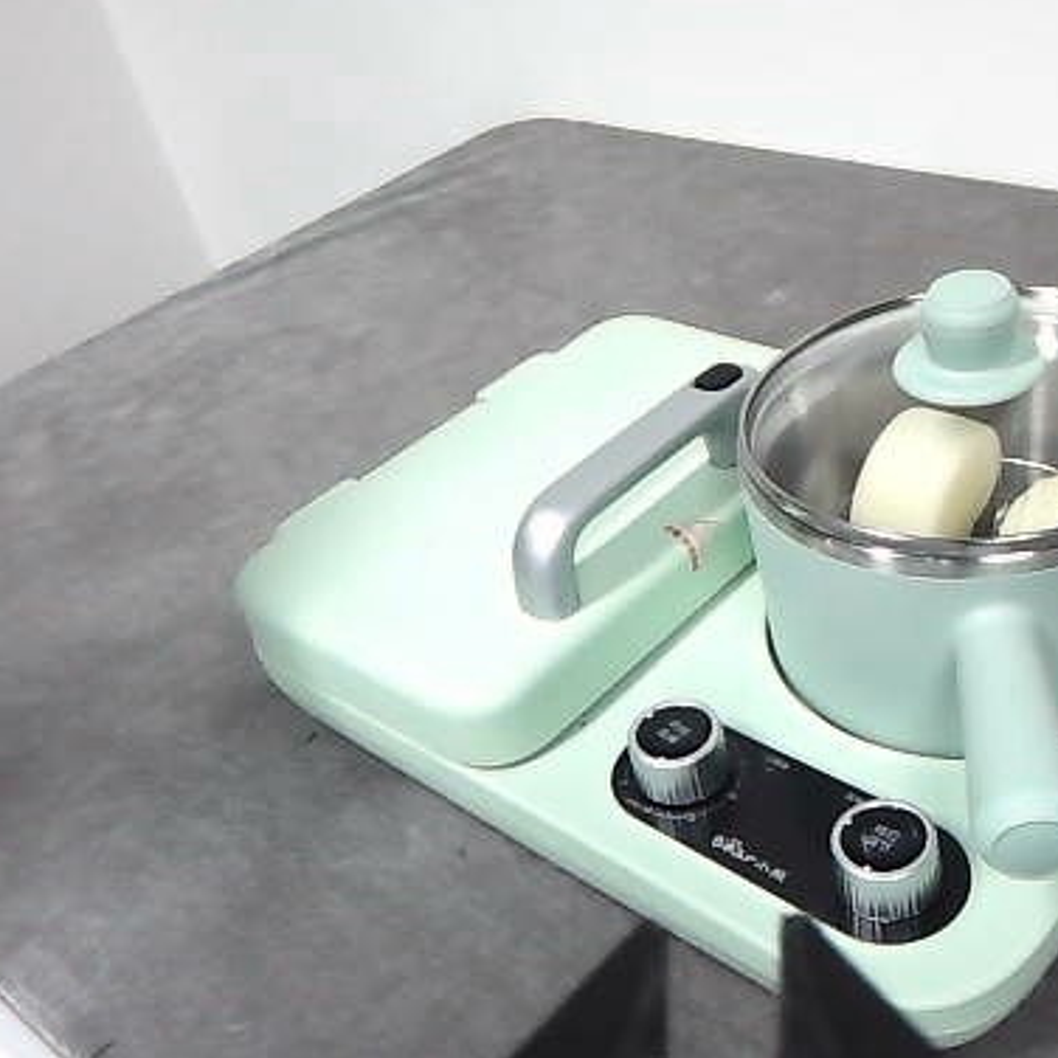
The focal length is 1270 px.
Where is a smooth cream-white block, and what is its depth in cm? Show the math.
Location: (929, 471)
Opposite edges: (866, 460), (995, 489)
Apparent size = √((995 − 866)² + (489 − 460)²) = 132 px
Physical size ≈ 4.8 cm
Depth = focal length × physical size / apparent size = 1270 × 4.8 / 132 = 46.2 cm
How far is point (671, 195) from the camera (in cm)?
96.6
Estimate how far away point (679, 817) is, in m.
0.427
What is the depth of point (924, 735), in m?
0.426
